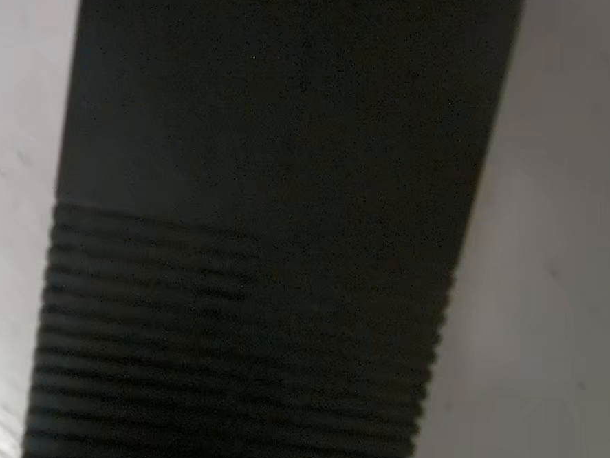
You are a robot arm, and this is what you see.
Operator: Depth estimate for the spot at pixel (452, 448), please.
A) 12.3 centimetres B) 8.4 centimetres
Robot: A
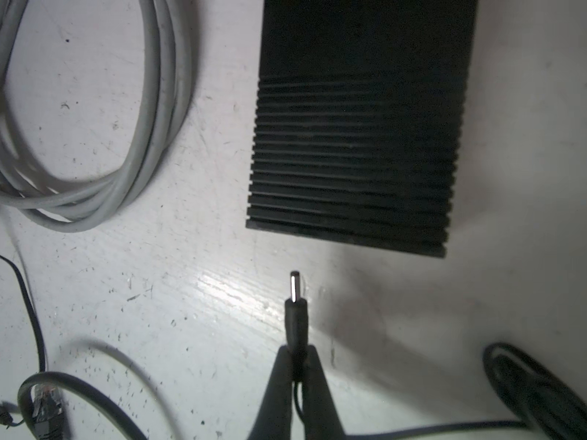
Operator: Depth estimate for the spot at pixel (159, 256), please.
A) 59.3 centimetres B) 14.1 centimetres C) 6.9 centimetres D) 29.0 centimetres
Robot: B
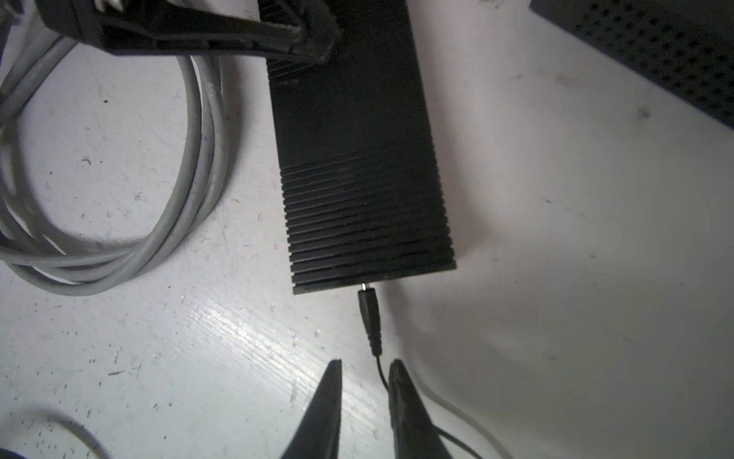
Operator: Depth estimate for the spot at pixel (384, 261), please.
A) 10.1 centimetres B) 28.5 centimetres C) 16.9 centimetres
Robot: A
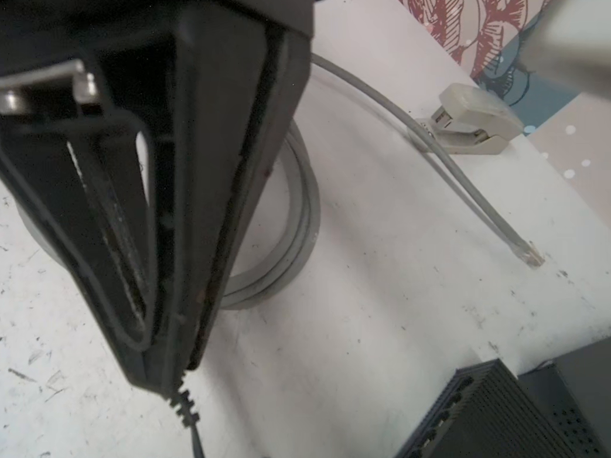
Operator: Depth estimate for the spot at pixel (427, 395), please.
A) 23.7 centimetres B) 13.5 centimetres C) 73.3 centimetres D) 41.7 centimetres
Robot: A
